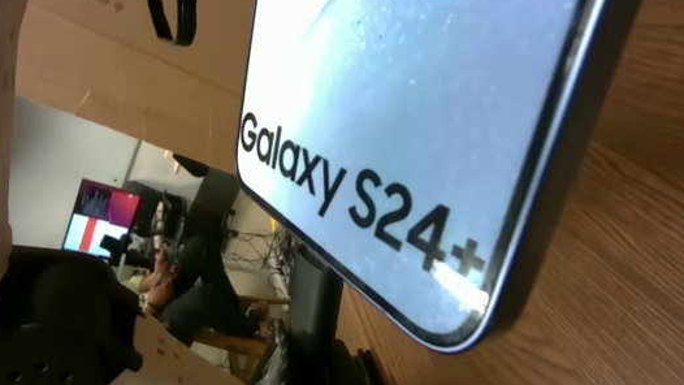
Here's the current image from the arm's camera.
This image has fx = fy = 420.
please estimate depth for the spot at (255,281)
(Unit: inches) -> 124.4in.
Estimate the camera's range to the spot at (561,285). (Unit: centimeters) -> 38.6cm.
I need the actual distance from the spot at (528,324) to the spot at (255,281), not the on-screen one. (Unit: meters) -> 2.934m.
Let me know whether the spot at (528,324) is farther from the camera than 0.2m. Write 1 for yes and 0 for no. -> 1
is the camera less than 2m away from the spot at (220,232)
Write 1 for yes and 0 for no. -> 0
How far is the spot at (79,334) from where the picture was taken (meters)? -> 0.225m.
